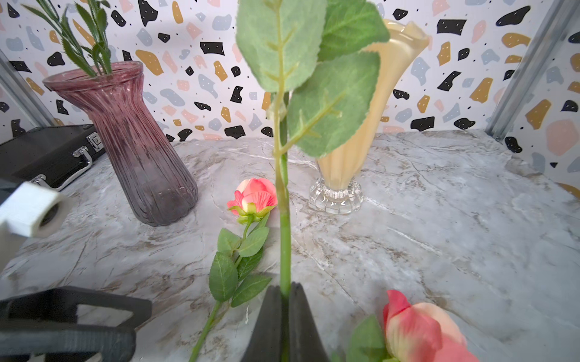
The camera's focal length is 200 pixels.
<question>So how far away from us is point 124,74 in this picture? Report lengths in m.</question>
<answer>0.233 metres</answer>
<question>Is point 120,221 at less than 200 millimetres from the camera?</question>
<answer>Nope</answer>
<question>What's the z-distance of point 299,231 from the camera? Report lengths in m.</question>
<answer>0.312 metres</answer>
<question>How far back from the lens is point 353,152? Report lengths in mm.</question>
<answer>264 millimetres</answer>
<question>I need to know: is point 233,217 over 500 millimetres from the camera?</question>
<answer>Nope</answer>
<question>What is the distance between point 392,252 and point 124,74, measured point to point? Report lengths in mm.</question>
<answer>390 millimetres</answer>
